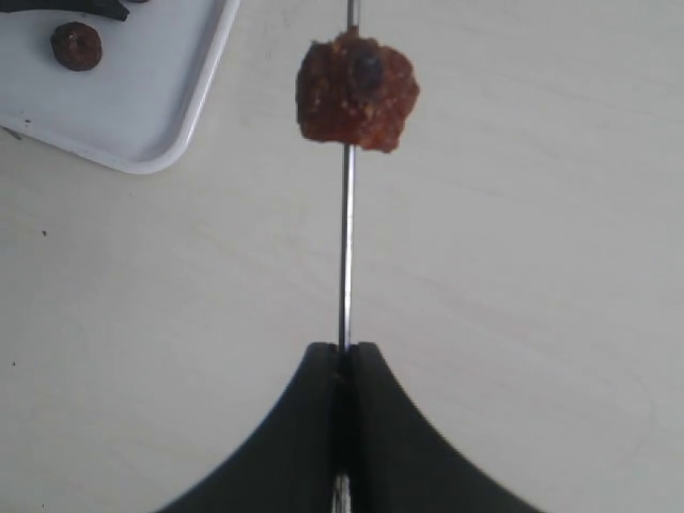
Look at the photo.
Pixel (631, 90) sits 10.1 in from the camera.
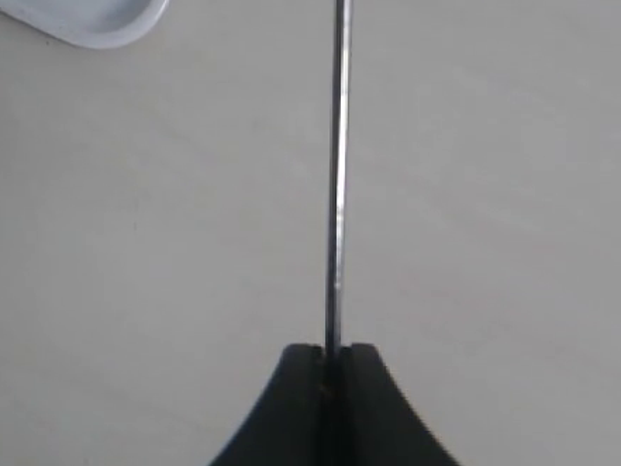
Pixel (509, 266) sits 11.0 in from the camera.
